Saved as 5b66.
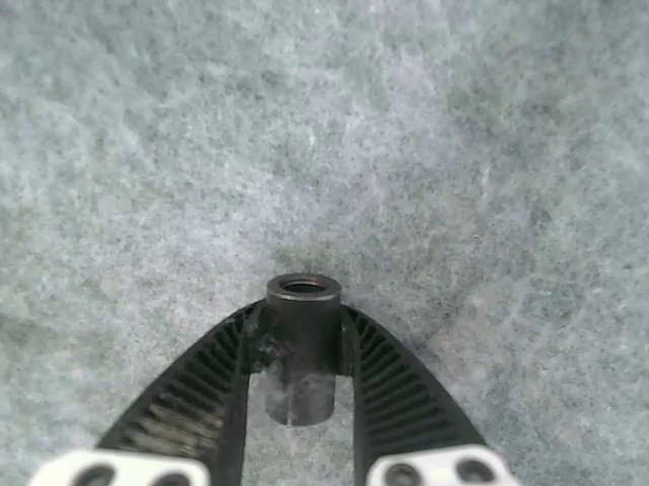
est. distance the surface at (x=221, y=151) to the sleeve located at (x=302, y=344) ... 5.5 cm
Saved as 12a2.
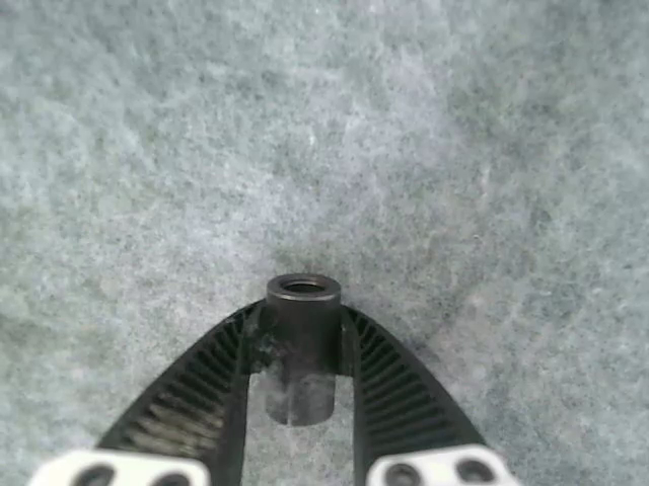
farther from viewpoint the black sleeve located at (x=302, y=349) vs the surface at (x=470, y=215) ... the surface at (x=470, y=215)
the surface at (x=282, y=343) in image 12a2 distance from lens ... 11.0 cm
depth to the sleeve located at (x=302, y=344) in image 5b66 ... 10.9 cm
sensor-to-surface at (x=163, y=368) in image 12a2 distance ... 13.0 cm
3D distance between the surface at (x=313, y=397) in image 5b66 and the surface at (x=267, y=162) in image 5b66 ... 6.2 cm
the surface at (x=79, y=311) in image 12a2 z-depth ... 12.6 cm
